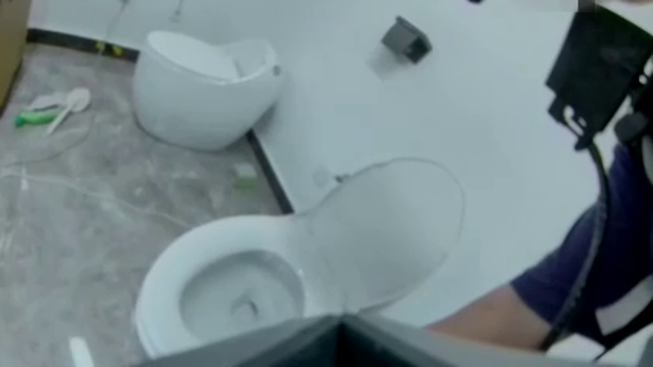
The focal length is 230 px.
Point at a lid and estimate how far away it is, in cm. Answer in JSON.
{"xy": [390, 225], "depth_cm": 61.5}
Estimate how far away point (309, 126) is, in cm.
118.3
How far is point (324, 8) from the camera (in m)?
1.106
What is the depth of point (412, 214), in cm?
59.1
